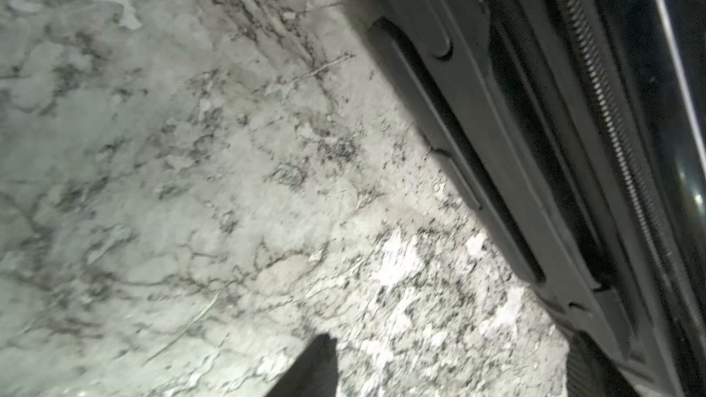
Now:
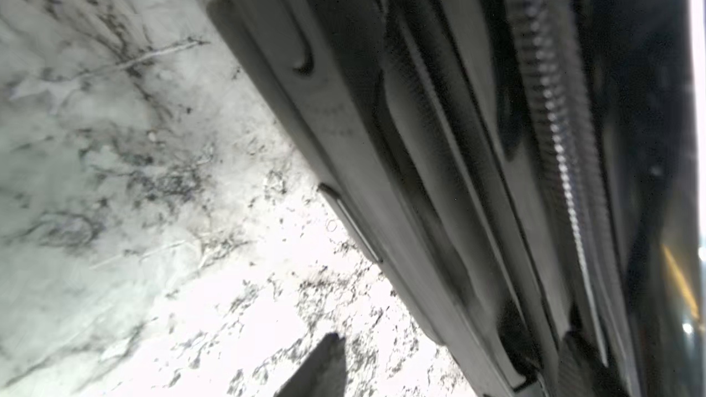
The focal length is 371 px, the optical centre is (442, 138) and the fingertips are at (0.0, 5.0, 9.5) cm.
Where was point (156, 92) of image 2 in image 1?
[330, 89]
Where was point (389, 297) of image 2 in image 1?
[480, 250]
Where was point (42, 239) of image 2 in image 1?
[279, 179]
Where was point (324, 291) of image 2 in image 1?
[434, 237]
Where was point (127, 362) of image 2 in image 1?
[321, 266]
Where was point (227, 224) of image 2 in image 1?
[371, 179]
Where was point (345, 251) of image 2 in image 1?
[446, 208]
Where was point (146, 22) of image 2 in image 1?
[323, 45]
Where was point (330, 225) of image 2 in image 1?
[435, 187]
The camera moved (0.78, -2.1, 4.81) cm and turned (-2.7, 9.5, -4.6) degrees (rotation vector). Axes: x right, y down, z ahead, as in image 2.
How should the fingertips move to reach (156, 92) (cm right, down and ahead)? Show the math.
Match in image 1: (330, 89)
Lens distortion: small
Corrected for the turn = (330, 89) rotated by (2.7, -9.5, 4.6) degrees = (263, 55)
Parallax in x = 263 - 156 = 107 px
Pixels from centre = 263 - 442 = -179 px
Depth = (focal length * move right - pixels from centre * move ahead) / parallax = (371 * 0.78 - (-179) * 4.81) / 107 = (289.38 - (-860.99)) / 107 = 1150.37 / 107 = 10.8 cm
Right of the camera = (x - centre x) * depth / focal length = (156 - 442) * 10.8 / 371 = -8.3 cm
Down from the camera = (y - centre y) * depth / focal length = (92 - 138) * 10.8 / 371 = -1.3 cm
From the fingertips = (right, down, depth) - fingertips = (-8.3, -1.3, 10.8) - (0.0, 5.0, 9.5) = (-8.3, -6.3, 1.3) cm
Between the fingers? no
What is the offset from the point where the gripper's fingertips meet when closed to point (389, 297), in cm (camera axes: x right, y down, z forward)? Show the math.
Match in image 1: (480, 250)
Lens distortion: small
Corrected for the turn = (480, 250) rotated by (2.7, -9.5, 4.6) degrees = (410, 231)
Parallax in y = 231 - 297 = -66 px
Pixels from centre = 231 - 138 = 93 px
Depth = (focal length * move down - pixels from centre * move ahead) / parallax = (371 * (-2.1) - 93 * 4.81) / (-66) = (-779.1 - 447.33) / (-66) = -1226.43 / (-66) = 18.6 cm
Right of the camera: about -2.7 cm
Down from the camera: about 7.5 cm
From the fingertips = (right, down, depth) - fingertips = (-2.7, 7.5, 18.6) - (0.0, 5.0, 9.5) = (-2.7, 2.5, 9.1) cm
Between the fingers? no
